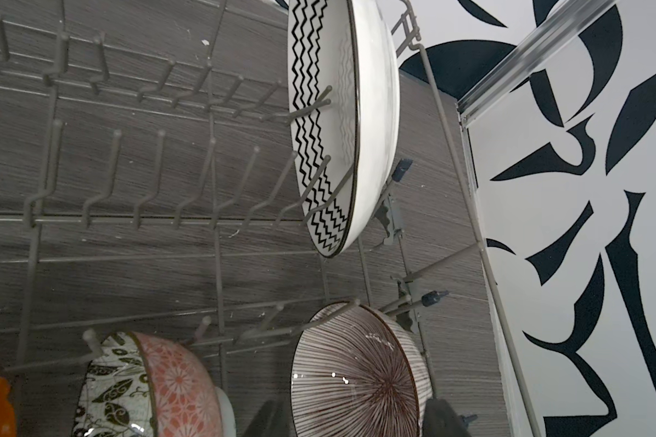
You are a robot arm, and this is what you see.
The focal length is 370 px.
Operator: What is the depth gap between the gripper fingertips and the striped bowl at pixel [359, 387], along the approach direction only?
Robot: About 12 centimeters, forward only.
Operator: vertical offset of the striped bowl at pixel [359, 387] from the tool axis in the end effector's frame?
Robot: Go 14 centimeters down.
